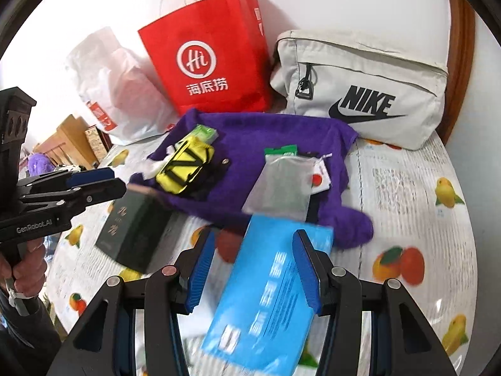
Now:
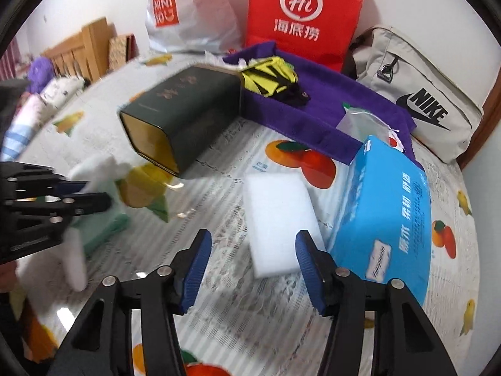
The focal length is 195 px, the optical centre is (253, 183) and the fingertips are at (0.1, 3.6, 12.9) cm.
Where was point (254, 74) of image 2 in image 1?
[175, 165]
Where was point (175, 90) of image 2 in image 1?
[116, 224]
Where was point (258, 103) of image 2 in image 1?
[176, 205]
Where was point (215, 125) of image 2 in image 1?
[152, 235]
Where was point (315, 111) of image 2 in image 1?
[232, 181]
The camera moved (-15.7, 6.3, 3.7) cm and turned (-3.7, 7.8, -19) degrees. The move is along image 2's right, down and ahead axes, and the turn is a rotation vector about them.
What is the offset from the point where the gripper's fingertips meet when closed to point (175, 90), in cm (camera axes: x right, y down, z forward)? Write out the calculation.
In image 1: (116, 224)
Lens distortion: too large to triangulate
Estimated depth ≈ 16.1 cm
Right of the camera ≈ -7.5 cm
Down from the camera ≈ -9.0 cm
From the fingertips = (right, down, depth) - fingertips = (-7.5, -9.0, 16.1) - (0.1, 3.6, 12.9) = (-7.6, -12.6, 3.2) cm
Would closing now pinch that exact spot? no
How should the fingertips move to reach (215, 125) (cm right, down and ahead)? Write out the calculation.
In image 1: (152, 235)
Lens distortion: too large to triangulate
Estimated depth ≈ 19.5 cm
Right of the camera ≈ -3.9 cm
Down from the camera ≈ -6.1 cm
From the fingertips = (right, down, depth) - fingertips = (-3.9, -6.1, 19.5) - (0.1, 3.6, 12.9) = (-4.0, -9.7, 6.6) cm
Would closing now pinch that exact spot? no
